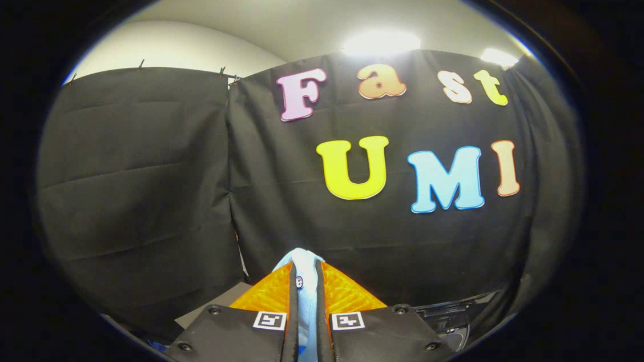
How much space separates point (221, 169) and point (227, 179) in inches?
2.73

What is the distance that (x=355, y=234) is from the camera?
0.81m

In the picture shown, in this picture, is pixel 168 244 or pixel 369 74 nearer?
pixel 168 244

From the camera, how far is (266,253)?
2.871 feet

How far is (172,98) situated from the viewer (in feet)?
1.90

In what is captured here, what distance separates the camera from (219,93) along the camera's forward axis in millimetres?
845

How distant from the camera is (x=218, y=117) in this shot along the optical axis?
0.85m

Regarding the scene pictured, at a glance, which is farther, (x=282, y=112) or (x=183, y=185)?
(x=282, y=112)

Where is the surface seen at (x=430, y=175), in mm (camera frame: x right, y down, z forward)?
(466, -28, 692)

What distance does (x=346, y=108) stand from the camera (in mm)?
784

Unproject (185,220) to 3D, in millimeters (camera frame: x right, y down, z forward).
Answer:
(-619, 204, 647)

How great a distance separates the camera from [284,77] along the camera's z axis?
0.82 meters

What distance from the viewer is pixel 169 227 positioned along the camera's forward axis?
1.867 feet

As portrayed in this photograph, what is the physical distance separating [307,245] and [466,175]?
836 millimetres

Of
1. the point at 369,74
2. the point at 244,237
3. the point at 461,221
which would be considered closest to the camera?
the point at 461,221

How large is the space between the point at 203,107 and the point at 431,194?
122.8 cm

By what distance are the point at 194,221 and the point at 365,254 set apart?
831 millimetres

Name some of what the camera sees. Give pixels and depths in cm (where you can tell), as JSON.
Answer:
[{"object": "black cloth wall", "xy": [169, 202], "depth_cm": 59.2}, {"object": "washing machine", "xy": [449, 317]}]
